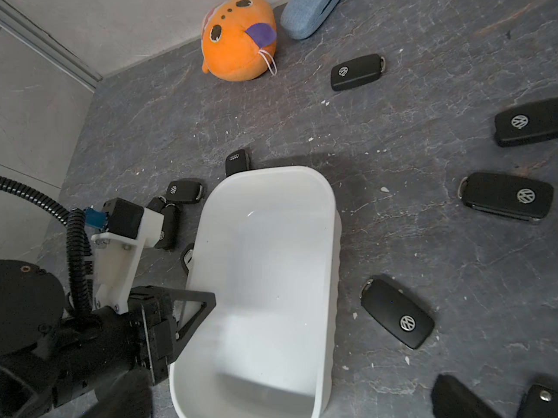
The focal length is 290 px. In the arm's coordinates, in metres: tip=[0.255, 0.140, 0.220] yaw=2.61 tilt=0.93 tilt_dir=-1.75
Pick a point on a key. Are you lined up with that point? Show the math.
Key: at (554, 118)
Where the gripper would land if lowered vertically: (392, 362)
Gap right in the image ≈ 0.165 m
Gap up in the image ≈ 0.190 m
Image right, in the arm's axes = (cos(yaw), sin(yaw)) = (cos(2.61), sin(2.61)) = (-0.862, 0.507)
Image up, in the arm's axes = (-sin(yaw), cos(yaw)) = (-0.507, -0.862)
Move = gap right · image right + gap up · image up = 0.165 · (-0.862, 0.507) + 0.190 · (-0.507, -0.862) = (-0.239, -0.080) m
Goal = tip + move = (0.255, 0.140) + (-0.239, -0.080) = (0.016, 0.060) m
Distance to move = √((-0.239)² + (-0.080)²) = 0.252 m
Lined up (within 0.02 m)? 0.252 ≥ 0.02, so no
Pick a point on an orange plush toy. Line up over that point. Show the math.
Orange plush toy: at (239, 26)
Where the gripper would land if lowered vertically: (392, 362)
Gap right in the image ≈ -0.138 m
Gap up in the image ≈ 0.381 m
Image right, in the arm's axes = (cos(yaw), sin(yaw)) = (cos(2.61), sin(2.61)) = (-0.862, 0.507)
Image up, in the arm's axes = (-sin(yaw), cos(yaw)) = (-0.507, -0.862)
Move = gap right · image right + gap up · image up = -0.138 · (-0.862, 0.507) + 0.381 · (-0.507, -0.862) = (-0.074, -0.398) m
Goal = tip + move = (0.255, 0.140) + (-0.074, -0.398) = (0.181, -0.258) m
Distance to move = √((-0.074)² + (-0.398)²) = 0.405 m
Already lined up (within 0.02 m)? 0.405 ≥ 0.02, so no
